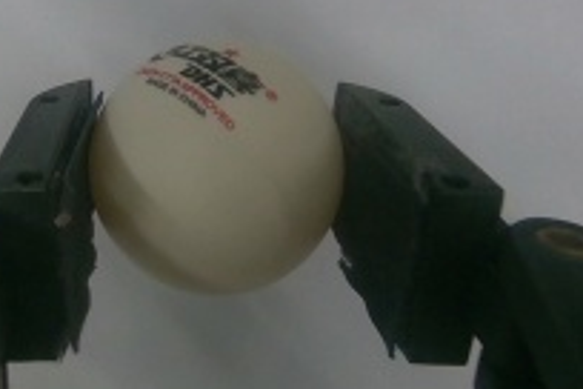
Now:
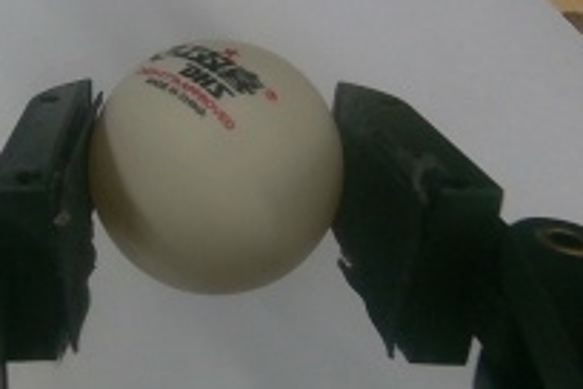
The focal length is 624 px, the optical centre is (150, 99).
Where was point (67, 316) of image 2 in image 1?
on the gripper
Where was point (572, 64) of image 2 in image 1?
out of view
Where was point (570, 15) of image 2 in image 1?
out of view
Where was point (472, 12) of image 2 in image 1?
out of view
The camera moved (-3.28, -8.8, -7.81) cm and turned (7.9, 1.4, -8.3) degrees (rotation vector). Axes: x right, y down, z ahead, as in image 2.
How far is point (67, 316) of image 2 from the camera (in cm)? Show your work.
In image 1: it moves with the camera, so can't triangulate
Depth by eye ≈ 7.9 cm
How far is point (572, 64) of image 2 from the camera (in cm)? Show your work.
In image 1: out of view, so can't triangulate
Depth by eye ≈ 30.8 cm
